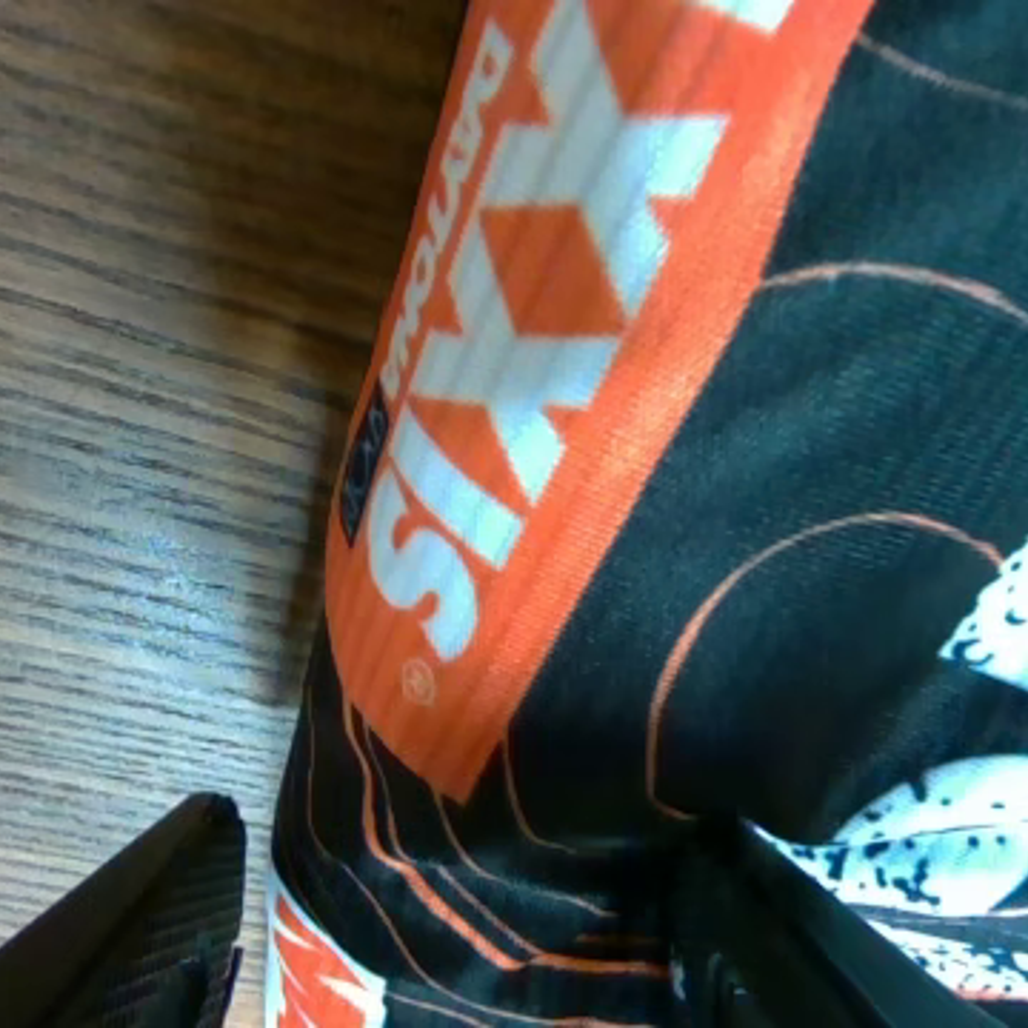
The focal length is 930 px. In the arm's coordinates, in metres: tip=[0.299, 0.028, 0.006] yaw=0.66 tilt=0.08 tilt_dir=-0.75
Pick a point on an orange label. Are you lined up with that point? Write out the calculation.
Orange label: pixel (629, 109)
Spot straight below the gripper: (456, 844)
Gap right in the image ≈ 0.010 m
Gap up in the image ≈ 0.070 m
Image right, in the arm's axes = (cos(yaw), sin(yaw)) = (cos(0.66), sin(0.66)) = (0.790, 0.613)
Image up, in the arm's axes = (-sin(yaw), cos(yaw)) = (-0.613, 0.790)
Move = gap right × image right + gap up × image up = 0.010 × (0.790, 0.613) + 0.070 × (-0.613, 0.790) = (-0.035, 0.061) m
Goal = tip + move = (0.299, 0.028) + (-0.035, 0.061) = (0.264, 0.089) m
Distance to move = √((-0.035)² + 0.061²) = 0.070 m
Lined up (within 0.02 m)? 0.070 ≥ 0.02, so no
